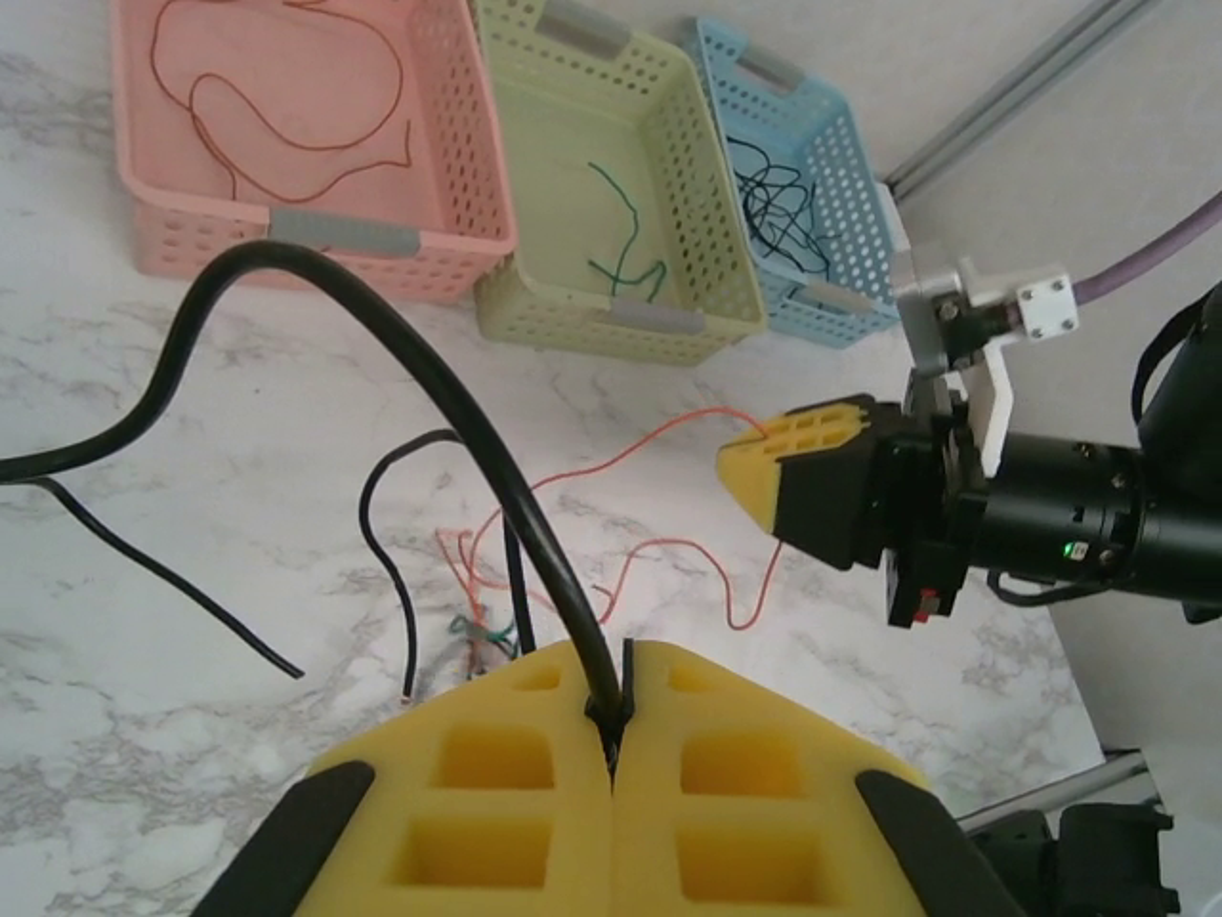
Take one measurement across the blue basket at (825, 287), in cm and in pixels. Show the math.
Real size ≈ 31.1 cm
Opposite edges: (761, 51), (850, 343)
Size in the image = √((850 - 761)² + (343 - 51)²) = 305 px
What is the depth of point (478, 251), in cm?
44.2
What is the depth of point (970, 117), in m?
0.907
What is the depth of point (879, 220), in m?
0.737
